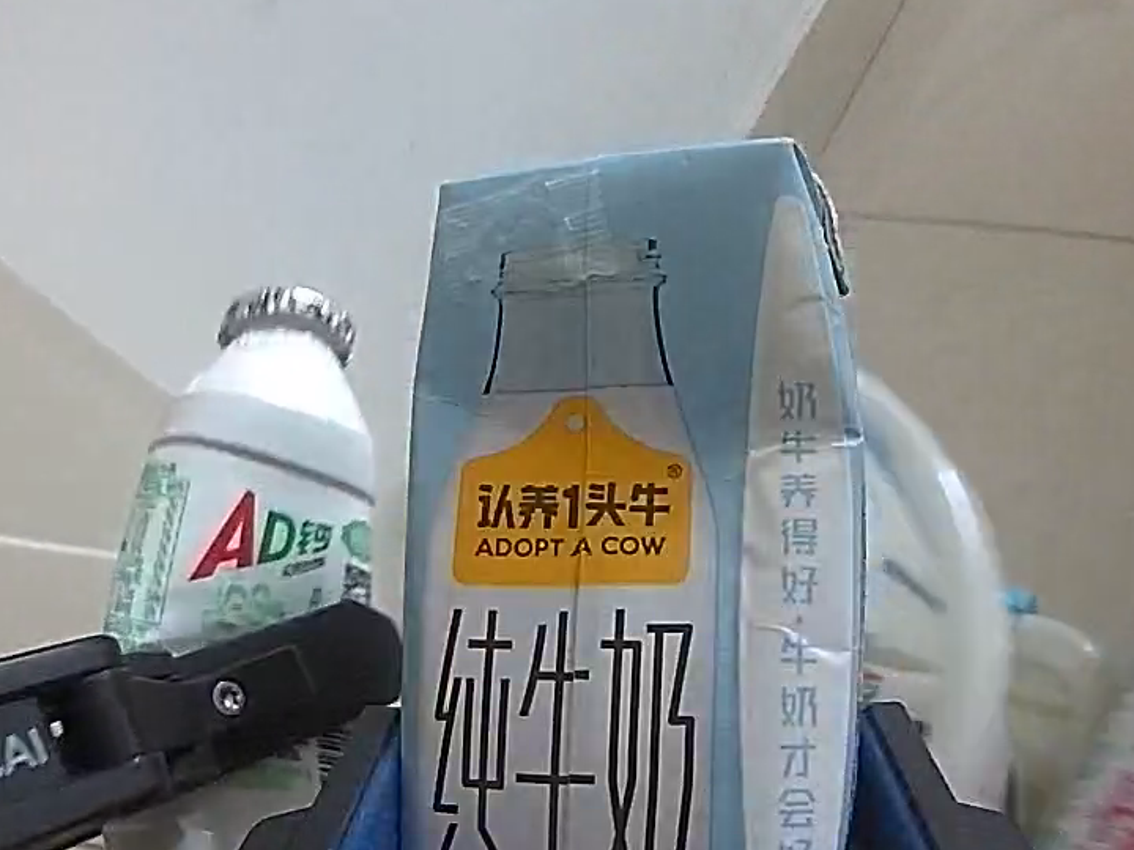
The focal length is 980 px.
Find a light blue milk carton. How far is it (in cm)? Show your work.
Pixel: (633, 392)
Edge pixels: (407, 631), (860, 641)
Span in pixels = √((860 - 407)² + (641 - 631)²) = 453 px
Actual span ≈ 4.8 cm
Distance = focal length × actual span / span in pixels = 980 × 4.8 / 453 = 10.4 cm
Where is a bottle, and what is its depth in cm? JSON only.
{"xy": [249, 570], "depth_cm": 13.3}
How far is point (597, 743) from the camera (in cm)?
9.4
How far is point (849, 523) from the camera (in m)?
0.094
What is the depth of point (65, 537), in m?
0.291
